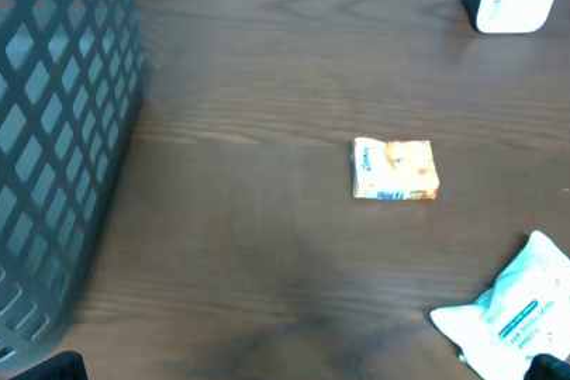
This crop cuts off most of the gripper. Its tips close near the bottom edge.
| the packet @ <541, 313> left or right of hand | right |
